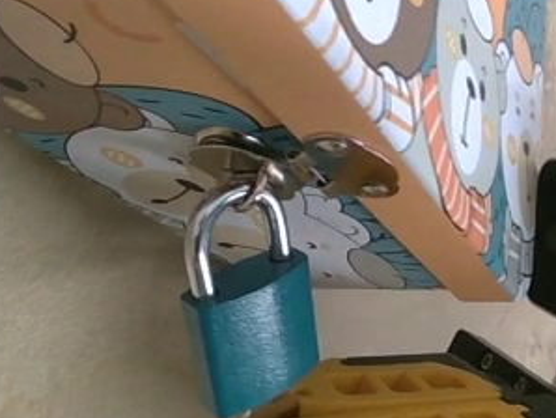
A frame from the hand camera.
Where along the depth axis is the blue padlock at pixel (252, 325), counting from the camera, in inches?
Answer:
5 inches
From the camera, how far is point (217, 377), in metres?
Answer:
0.13 metres
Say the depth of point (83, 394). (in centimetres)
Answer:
16 centimetres
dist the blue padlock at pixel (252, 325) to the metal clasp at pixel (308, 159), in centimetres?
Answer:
3 centimetres
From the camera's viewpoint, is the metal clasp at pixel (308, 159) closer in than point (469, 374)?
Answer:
yes
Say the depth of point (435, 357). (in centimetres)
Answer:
19 centimetres
